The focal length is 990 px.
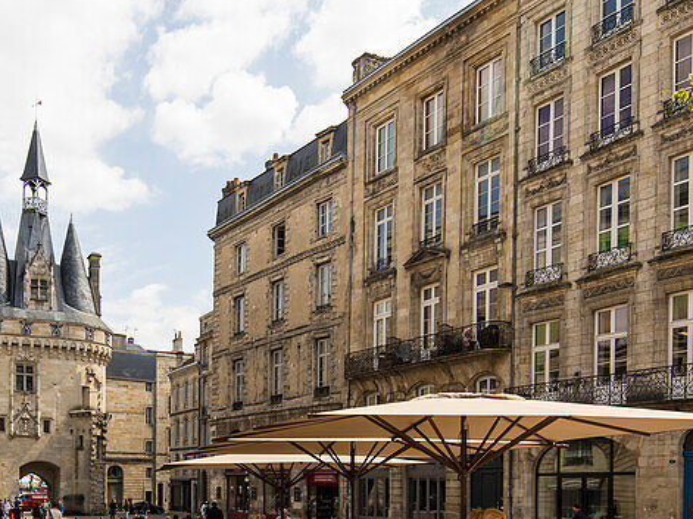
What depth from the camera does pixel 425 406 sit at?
8790 millimetres

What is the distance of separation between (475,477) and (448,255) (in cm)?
725

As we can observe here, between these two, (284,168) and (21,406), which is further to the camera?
(21,406)

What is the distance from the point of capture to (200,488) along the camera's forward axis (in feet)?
187

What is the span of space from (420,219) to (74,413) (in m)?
35.7

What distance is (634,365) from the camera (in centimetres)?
2597

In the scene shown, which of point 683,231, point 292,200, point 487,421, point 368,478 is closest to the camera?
point 487,421

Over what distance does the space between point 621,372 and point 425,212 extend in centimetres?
1062

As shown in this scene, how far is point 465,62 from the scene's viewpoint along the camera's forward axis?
33.7 meters

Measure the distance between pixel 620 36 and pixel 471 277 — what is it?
8520mm

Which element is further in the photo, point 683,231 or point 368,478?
point 368,478

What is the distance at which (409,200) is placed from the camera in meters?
35.6

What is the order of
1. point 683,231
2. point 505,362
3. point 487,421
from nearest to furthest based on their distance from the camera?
point 487,421
point 683,231
point 505,362

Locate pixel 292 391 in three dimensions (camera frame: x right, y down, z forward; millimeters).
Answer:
(-2331, 5613, 41388)

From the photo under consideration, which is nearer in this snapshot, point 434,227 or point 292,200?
point 434,227

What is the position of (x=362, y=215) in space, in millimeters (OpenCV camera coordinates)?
(553, -1647, 38098)

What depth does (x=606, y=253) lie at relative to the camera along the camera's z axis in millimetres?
27213

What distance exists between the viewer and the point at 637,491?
25487mm

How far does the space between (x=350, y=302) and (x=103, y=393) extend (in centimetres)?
3307

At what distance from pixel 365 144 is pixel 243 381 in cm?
1375

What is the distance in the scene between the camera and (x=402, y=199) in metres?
35.9

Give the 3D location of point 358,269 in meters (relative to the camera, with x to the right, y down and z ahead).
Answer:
(0.39, 0.43, 37.83)

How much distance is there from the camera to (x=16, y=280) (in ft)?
224
